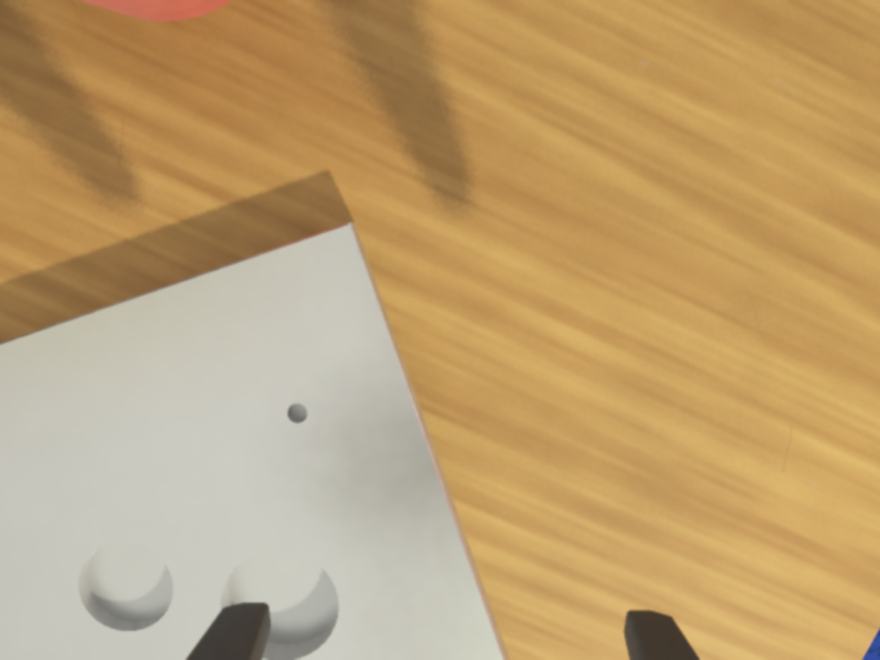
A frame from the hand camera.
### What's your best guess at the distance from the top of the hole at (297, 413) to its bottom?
About 0.4 cm.

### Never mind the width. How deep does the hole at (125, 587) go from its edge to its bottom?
About 0.4 cm.

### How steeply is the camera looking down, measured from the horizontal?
About 82 deg.

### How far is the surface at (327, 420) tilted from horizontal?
About 0 deg.

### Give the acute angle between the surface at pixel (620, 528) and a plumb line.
About 90 deg.

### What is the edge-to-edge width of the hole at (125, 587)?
About 2.2 cm.

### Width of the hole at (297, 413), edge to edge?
About 0.5 cm.

